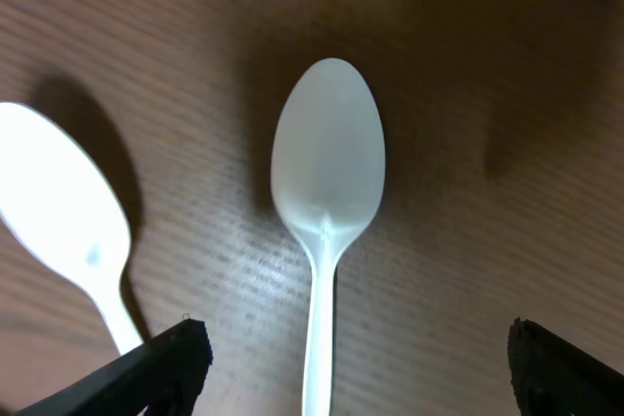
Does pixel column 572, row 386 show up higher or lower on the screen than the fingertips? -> lower
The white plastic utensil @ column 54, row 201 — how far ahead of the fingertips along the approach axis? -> 39mm
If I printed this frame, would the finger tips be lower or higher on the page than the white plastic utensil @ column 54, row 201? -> lower
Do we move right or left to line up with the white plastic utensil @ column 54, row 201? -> left
